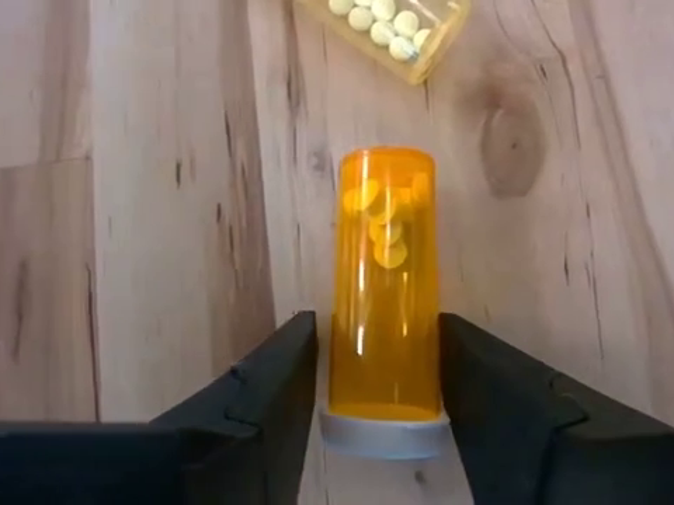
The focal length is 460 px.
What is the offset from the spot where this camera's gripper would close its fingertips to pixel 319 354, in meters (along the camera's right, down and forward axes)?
(-0.016, 0.005, 0.003)

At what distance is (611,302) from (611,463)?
0.078 m

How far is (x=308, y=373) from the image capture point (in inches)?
3.45

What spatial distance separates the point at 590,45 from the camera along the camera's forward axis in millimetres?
123

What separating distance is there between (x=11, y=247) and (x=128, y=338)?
4.0 cm

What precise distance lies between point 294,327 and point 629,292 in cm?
8.6

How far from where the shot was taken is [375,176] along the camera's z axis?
0.101 meters

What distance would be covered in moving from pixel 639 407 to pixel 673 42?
0.323ft

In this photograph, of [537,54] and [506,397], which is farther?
[537,54]

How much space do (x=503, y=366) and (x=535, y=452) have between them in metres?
0.016

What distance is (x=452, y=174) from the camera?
119 mm

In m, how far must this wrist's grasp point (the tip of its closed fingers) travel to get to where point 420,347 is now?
0.014

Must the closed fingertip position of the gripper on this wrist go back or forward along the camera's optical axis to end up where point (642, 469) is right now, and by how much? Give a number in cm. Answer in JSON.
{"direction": "back", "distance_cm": 6.6}

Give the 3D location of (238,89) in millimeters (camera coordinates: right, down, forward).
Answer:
(-27, -44, 123)

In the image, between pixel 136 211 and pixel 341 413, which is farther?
pixel 136 211

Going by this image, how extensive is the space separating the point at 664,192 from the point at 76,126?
0.157 m

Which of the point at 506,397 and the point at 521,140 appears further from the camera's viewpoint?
the point at 521,140

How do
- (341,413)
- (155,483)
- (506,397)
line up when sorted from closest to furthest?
1. (155,483)
2. (506,397)
3. (341,413)

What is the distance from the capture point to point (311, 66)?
0.407 ft

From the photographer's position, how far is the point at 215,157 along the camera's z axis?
0.397ft

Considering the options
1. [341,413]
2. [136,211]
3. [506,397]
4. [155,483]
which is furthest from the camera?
[136,211]

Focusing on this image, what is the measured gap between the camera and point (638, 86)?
0.121 m

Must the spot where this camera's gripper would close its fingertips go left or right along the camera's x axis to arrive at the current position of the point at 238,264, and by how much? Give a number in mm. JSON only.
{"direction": "left", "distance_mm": 37}

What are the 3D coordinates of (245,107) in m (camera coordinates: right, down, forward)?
(-0.025, -0.039, 0.123)

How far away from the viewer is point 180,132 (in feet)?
0.401

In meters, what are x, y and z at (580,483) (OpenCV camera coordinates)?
(0.029, 0.027, 0.052)

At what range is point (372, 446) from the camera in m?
0.094
